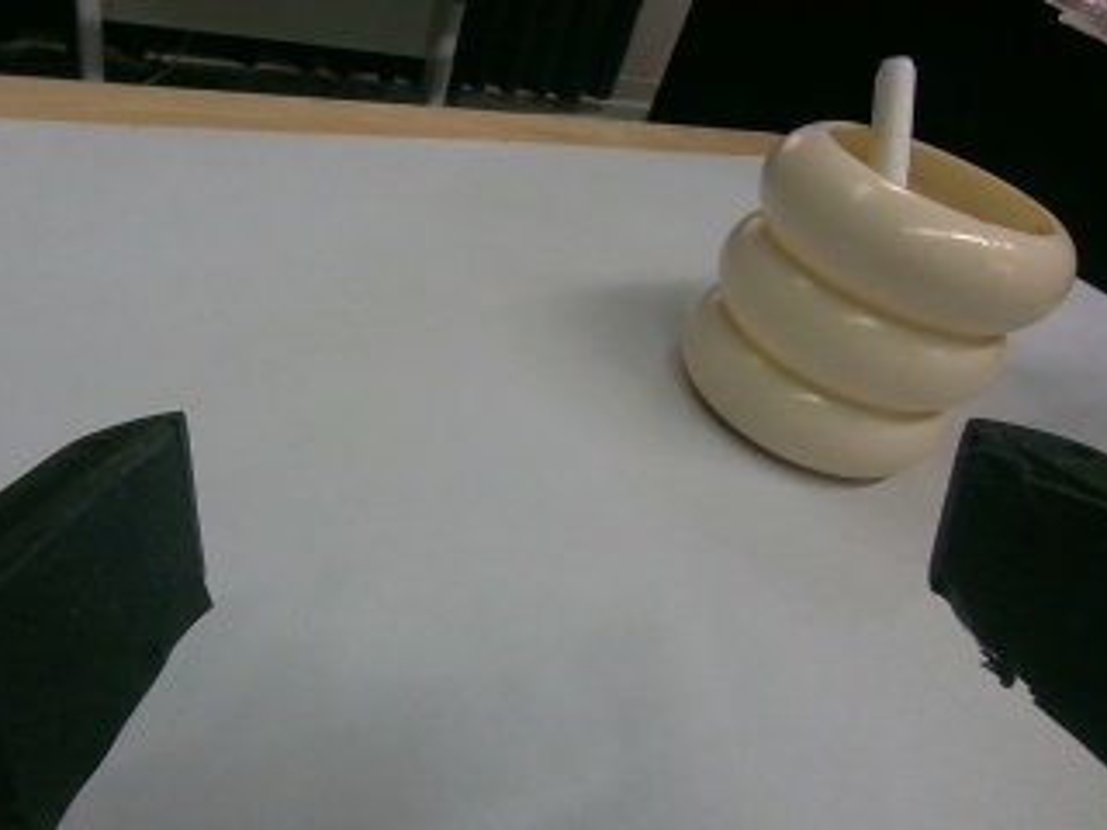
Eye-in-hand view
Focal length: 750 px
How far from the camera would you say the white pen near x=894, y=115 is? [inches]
10.3
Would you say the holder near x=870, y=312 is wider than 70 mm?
Yes
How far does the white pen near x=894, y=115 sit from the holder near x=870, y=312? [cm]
8.1
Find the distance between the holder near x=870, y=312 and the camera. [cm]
23.4
